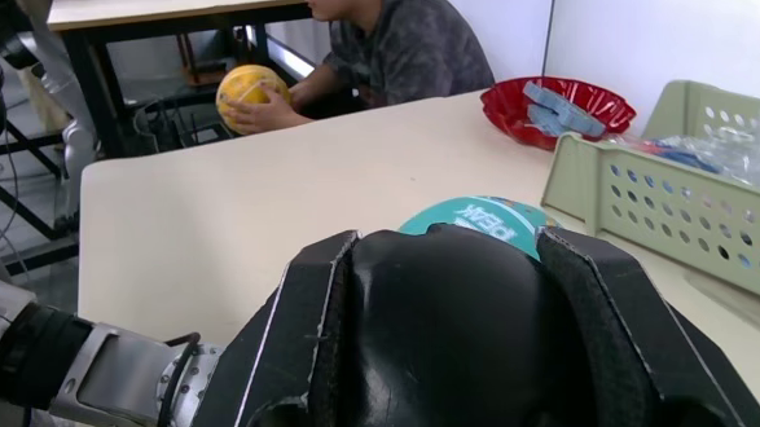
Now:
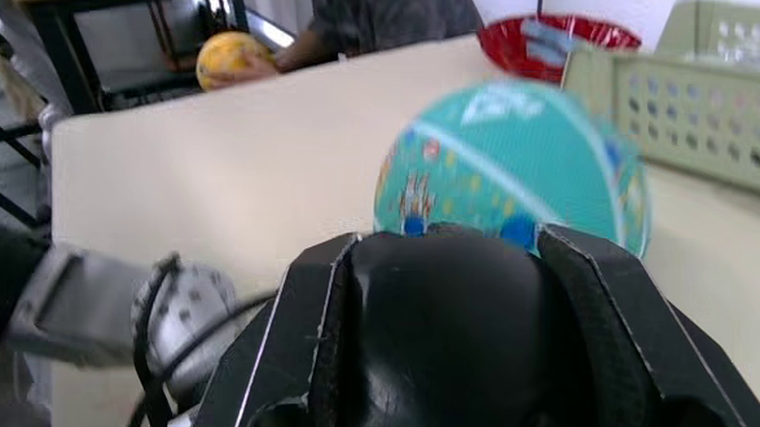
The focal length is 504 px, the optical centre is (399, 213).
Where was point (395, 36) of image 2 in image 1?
[403, 85]
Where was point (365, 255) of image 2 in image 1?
on the gripper
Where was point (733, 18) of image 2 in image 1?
[718, 104]
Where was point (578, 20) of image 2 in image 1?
[579, 84]
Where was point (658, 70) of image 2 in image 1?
[637, 162]
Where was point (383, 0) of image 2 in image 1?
[394, 50]
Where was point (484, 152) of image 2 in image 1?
hidden
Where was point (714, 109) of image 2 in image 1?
[686, 204]
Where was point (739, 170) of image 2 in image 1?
[708, 260]
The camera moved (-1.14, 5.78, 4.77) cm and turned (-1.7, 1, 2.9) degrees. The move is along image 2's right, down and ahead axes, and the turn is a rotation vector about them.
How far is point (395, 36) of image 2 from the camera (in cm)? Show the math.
Same point in image 1: (403, 85)
Lens distortion: small
Corrected for the turn = (403, 85) rotated by (1.7, -1, -2.9) degrees = (387, 69)
Disparity in y = 69 - 36 = 33 px
Pixels from centre = 69 - 213 = -144 px
Depth = (focal length · move down - pixels from centre · move ahead) / disparity = (504 · 5.78 - (-144) · 4.77) / 33 = (2913.12 - (-686.88)) / 33 = 3600 / 33 = 109.1 cm
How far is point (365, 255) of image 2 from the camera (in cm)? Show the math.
Same point in image 1: it moves with the camera, so can't triangulate
Depth by eye ≈ 8.1 cm
